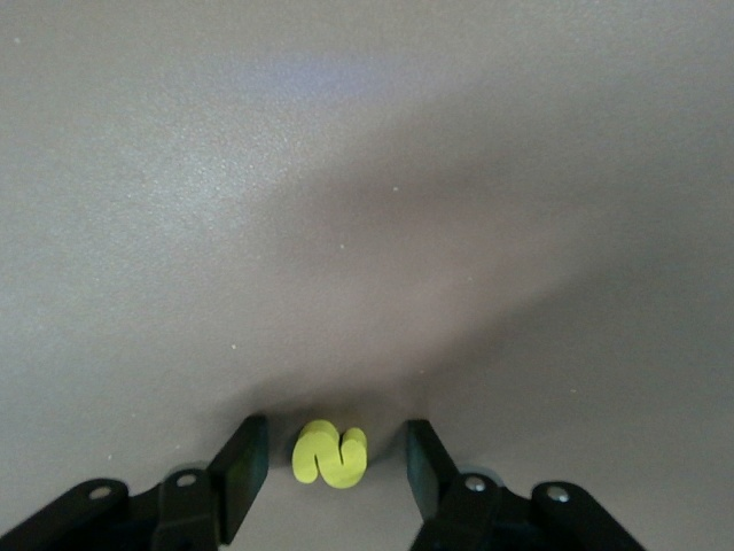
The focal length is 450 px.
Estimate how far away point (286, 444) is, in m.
0.155
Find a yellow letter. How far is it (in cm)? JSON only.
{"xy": [317, 452], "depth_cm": 14.6}
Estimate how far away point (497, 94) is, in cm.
12.9
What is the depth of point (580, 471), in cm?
15.3
